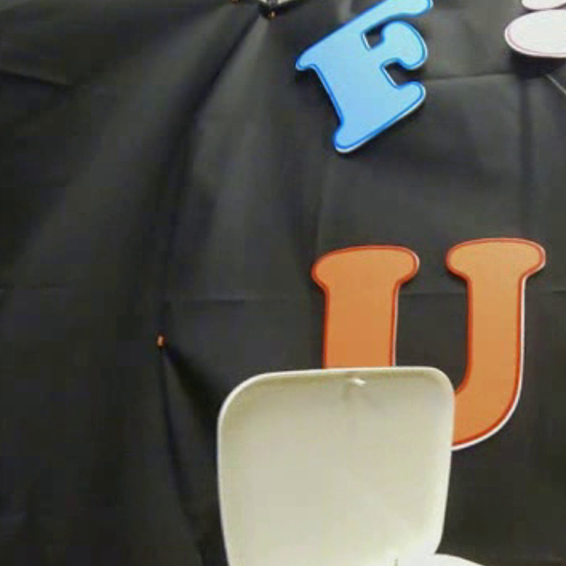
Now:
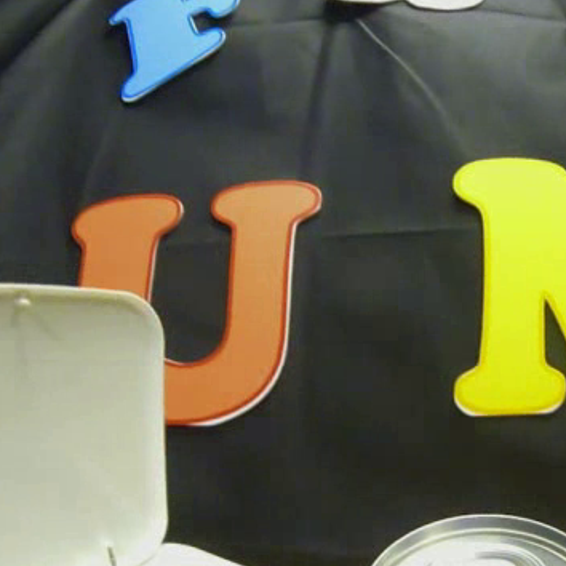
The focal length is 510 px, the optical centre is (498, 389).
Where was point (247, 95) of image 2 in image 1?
[458, 150]
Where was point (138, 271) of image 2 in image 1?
[382, 316]
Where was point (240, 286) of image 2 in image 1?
[479, 334]
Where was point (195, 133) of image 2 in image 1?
[414, 186]
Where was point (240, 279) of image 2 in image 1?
[478, 327]
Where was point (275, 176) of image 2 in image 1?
[500, 233]
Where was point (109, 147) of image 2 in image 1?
[333, 196]
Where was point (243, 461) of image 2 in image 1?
[482, 482]
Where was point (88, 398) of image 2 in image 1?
[395, 450]
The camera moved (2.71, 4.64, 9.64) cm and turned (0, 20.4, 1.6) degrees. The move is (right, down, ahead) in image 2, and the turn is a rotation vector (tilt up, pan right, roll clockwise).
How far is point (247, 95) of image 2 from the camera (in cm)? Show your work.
In image 1: (458, 150)
Lens distortion: too large to triangulate
Depth ≈ 46.0 cm
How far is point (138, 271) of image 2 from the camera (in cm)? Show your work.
In image 1: (382, 316)
Lens distortion: too large to triangulate
Depth ≈ 43.5 cm
